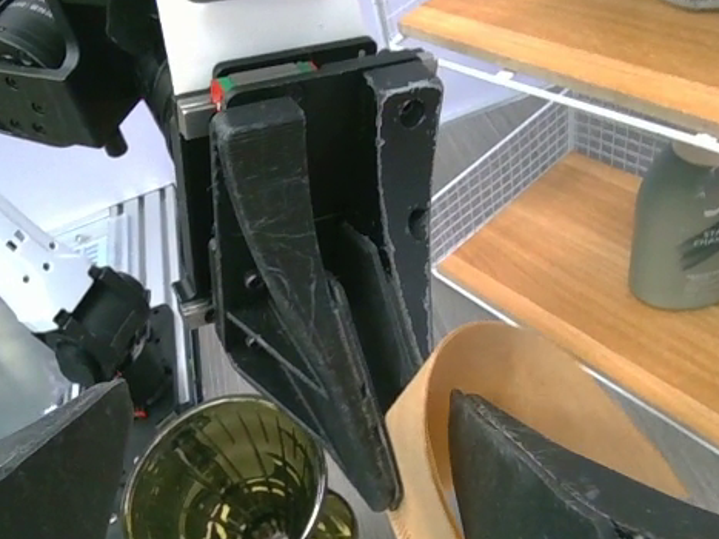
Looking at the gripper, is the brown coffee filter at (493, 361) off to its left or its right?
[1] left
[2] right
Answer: 2
